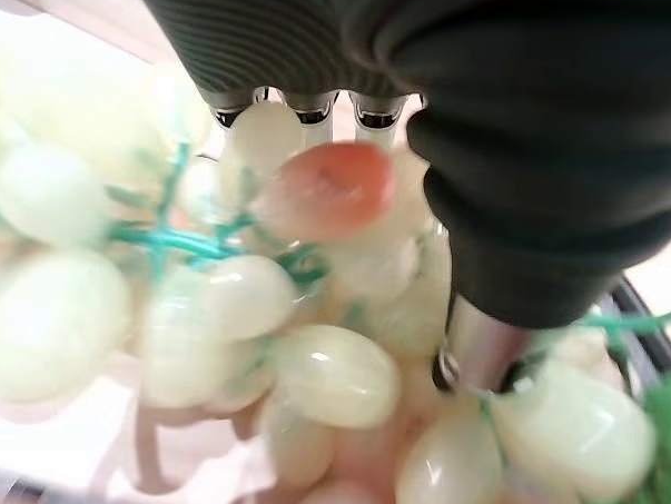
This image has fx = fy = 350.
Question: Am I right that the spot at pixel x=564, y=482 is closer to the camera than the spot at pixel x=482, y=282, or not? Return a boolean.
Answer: false

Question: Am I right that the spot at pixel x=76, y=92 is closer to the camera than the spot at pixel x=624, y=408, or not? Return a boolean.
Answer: false

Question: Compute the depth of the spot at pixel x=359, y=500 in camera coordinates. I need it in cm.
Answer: 9.4

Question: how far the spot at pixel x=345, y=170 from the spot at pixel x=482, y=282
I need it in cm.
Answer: 4.9

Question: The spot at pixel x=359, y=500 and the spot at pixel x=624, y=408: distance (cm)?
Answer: 7.8

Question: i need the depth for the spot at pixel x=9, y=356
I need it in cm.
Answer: 9.6

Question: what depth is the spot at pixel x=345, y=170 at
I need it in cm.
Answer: 9.9

